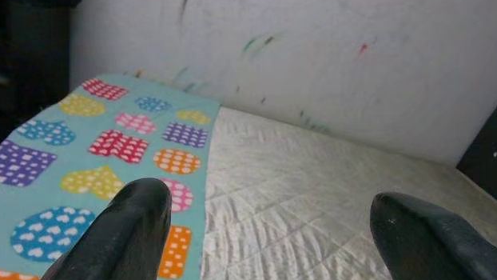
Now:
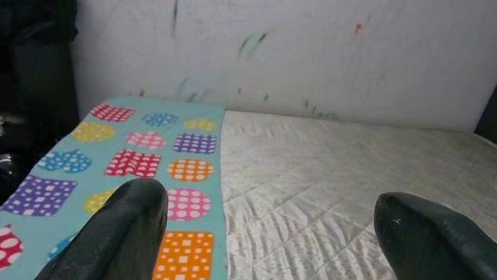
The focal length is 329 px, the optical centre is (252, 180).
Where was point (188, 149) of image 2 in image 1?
[177, 139]
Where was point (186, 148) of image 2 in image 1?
[176, 138]
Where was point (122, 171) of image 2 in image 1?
[106, 152]
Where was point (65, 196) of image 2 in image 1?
[42, 168]
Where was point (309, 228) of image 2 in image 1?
[288, 238]
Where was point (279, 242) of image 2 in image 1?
[256, 249]
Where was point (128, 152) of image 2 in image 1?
[115, 133]
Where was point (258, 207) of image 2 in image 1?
[240, 210]
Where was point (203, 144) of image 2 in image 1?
[193, 137]
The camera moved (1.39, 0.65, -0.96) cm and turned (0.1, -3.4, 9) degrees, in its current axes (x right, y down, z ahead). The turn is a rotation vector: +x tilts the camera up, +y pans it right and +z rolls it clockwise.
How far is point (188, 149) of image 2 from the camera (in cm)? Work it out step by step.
In image 1: (177, 139)
Lens distortion: small
Without the rotation = (177, 139) rotated by (-0.1, 3.4, -9) degrees = (192, 151)
Parallax in x = 192 - 188 = 4 px, too small to triangulate
Estimated depth: about 100.4 cm
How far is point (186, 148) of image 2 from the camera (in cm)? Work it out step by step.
In image 1: (176, 138)
Lens distortion: small
Without the rotation = (176, 138) rotated by (-0.1, 3.4, -9) degrees = (191, 150)
Parallax in x = 191 - 186 = 5 px, too small to triangulate
Estimated depth: about 100.8 cm
